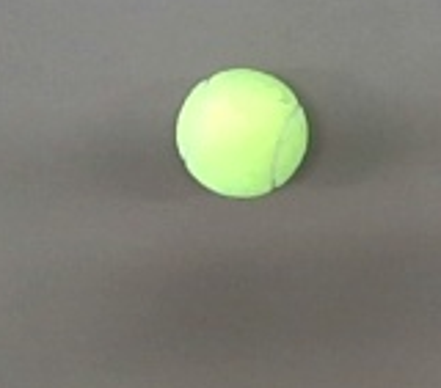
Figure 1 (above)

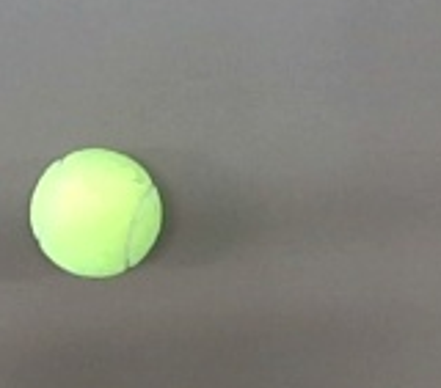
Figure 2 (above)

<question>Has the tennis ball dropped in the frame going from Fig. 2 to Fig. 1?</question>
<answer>no</answer>
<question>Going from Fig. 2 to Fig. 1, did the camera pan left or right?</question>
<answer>left</answer>
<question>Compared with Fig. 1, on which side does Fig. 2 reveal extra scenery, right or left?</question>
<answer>right</answer>
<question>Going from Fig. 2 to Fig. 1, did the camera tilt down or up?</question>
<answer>down</answer>
